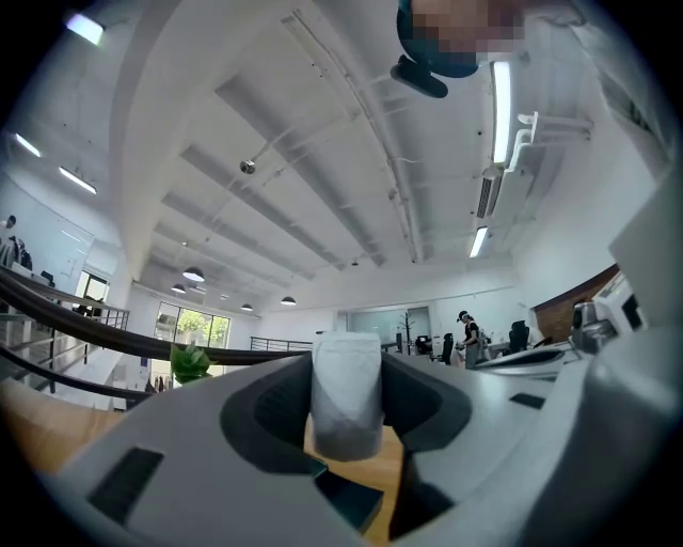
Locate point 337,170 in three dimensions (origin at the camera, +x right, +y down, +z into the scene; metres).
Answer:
(-0.066, -1.682, 2.335)

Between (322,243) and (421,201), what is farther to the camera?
(322,243)

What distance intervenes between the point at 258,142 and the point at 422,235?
3.734 meters

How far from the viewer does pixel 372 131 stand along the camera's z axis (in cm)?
146.7

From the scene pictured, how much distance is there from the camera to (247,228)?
3.736 meters

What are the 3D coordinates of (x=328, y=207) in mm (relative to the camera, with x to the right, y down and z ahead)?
(-256, -1243, 2867)

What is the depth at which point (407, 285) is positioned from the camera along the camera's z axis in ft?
15.161

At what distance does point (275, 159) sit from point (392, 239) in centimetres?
316.8

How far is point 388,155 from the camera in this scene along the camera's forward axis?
180.9 centimetres

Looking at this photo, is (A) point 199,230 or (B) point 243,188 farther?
(A) point 199,230

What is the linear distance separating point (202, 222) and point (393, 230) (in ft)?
15.593

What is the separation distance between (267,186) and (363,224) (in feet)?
7.167

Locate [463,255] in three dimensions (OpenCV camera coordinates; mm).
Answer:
(3457, -519, 3906)

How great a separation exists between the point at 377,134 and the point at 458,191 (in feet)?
5.973

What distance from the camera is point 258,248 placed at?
447.4 cm

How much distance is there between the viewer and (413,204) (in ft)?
8.600

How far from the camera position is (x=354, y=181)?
2.519 meters

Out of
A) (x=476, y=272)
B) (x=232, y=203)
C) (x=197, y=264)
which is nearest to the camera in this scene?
(x=232, y=203)

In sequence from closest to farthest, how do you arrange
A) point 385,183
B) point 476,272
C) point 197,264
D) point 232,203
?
1. point 385,183
2. point 232,203
3. point 476,272
4. point 197,264

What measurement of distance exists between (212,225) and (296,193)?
8.162 ft

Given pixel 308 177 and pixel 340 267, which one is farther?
pixel 340 267

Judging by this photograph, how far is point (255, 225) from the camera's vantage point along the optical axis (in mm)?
3683

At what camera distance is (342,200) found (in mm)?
2939
